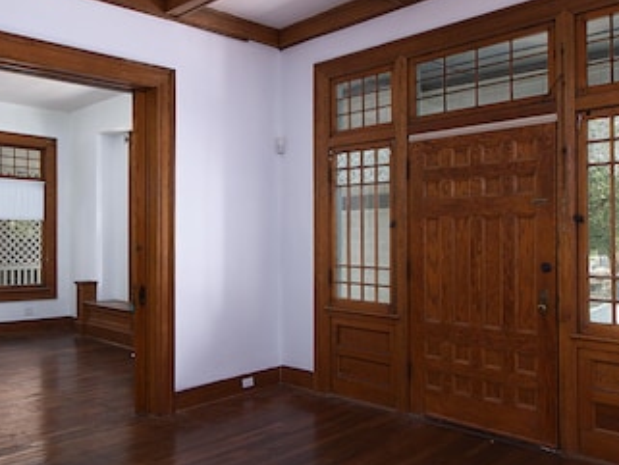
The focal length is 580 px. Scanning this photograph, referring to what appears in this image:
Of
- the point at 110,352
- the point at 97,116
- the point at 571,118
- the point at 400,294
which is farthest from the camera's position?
the point at 97,116

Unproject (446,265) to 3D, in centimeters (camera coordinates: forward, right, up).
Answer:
(423, 95, -23)

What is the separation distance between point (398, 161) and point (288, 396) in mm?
2130

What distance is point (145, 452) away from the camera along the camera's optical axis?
11.4 ft

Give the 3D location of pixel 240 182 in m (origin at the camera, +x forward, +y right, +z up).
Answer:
(4.93, -0.62, 0.43)

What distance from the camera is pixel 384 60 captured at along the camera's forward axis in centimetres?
456

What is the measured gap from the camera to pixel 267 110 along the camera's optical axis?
519 cm

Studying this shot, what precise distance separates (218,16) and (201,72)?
0.47m

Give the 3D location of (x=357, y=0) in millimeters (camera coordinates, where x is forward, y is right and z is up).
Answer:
(4568, 352, 1800)

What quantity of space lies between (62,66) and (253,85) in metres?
1.80

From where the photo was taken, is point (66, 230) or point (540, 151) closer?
point (540, 151)

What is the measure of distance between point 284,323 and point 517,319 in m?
2.09

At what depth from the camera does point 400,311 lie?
4445mm

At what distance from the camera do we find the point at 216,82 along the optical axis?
4740mm

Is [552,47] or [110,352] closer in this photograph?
[552,47]

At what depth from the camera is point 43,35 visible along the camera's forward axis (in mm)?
3611

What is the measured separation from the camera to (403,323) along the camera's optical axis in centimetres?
443

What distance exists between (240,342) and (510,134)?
264 cm

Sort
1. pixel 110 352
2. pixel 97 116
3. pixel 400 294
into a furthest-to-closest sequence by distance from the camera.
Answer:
pixel 97 116 > pixel 110 352 > pixel 400 294

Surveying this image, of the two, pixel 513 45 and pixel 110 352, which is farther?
pixel 110 352

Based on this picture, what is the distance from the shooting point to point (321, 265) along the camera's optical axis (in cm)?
496

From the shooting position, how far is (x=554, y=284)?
3.73 metres

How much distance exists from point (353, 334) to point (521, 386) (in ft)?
4.41
